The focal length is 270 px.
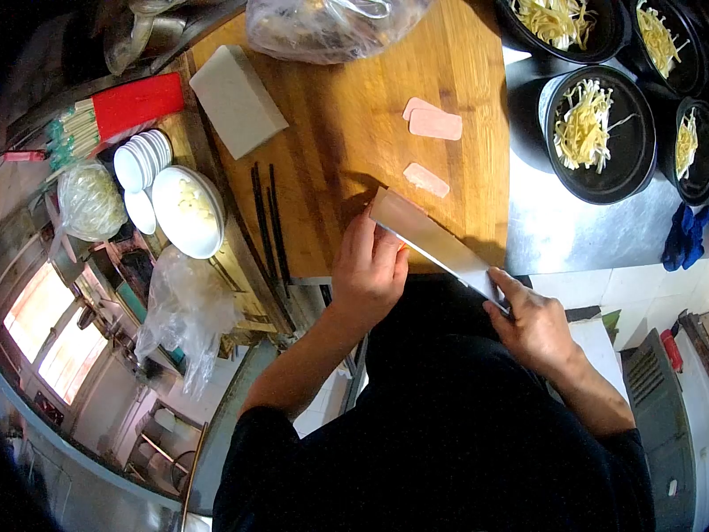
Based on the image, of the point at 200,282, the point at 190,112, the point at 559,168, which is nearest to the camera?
the point at 559,168

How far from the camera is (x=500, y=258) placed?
1.227 feet

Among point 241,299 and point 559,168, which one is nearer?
point 559,168

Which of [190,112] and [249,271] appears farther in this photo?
[249,271]

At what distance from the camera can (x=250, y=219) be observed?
1.497ft

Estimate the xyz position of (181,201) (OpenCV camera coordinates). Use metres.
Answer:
(-0.319, -0.114, 0.414)

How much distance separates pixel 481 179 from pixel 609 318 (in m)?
1.786

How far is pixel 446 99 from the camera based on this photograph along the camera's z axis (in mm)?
268

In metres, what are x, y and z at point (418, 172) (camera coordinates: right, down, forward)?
(0.083, -0.123, 0.337)

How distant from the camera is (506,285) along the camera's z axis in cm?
28.5

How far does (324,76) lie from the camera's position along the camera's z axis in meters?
0.286

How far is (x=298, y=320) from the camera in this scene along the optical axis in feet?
2.137

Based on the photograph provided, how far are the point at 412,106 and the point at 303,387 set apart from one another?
403 mm

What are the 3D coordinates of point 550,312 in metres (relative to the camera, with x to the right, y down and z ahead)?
(0.214, 0.054, 0.241)

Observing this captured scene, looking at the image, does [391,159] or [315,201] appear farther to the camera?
[315,201]

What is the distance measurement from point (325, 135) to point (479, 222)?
0.250 metres

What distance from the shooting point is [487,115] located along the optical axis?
0.264 m

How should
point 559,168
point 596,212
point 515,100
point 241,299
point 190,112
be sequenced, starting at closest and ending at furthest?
point 559,168 < point 515,100 < point 596,212 < point 190,112 < point 241,299

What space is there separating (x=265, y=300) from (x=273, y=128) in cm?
36.7

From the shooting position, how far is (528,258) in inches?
15.34

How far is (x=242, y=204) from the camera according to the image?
0.438m

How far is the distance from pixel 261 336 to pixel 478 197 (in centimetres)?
61.7

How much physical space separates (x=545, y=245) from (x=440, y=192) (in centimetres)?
21.2
